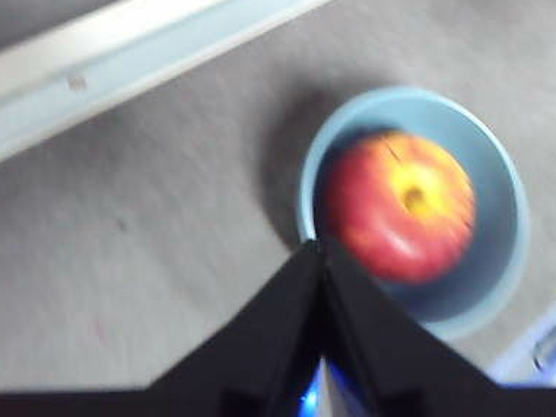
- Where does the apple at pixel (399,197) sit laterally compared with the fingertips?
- Right 3.6 cm
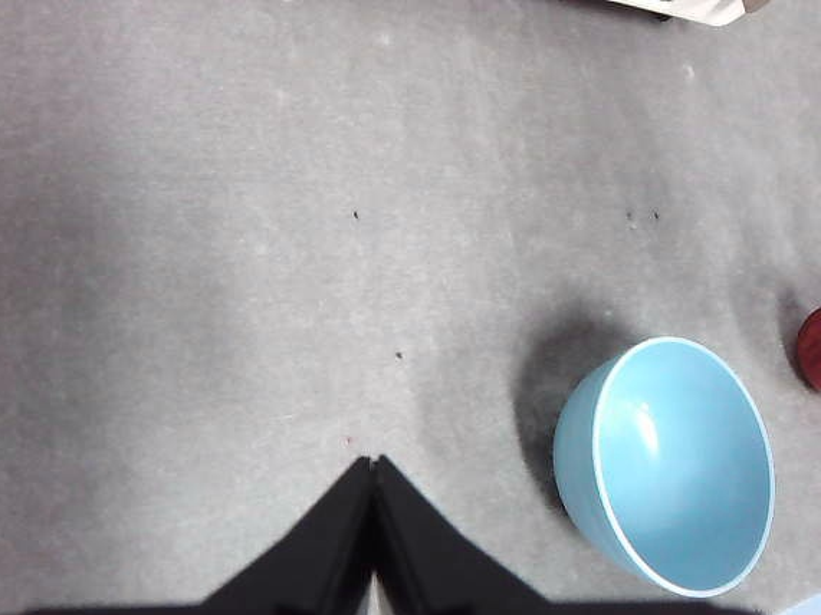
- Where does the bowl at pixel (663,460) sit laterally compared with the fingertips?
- Right 16.4 cm
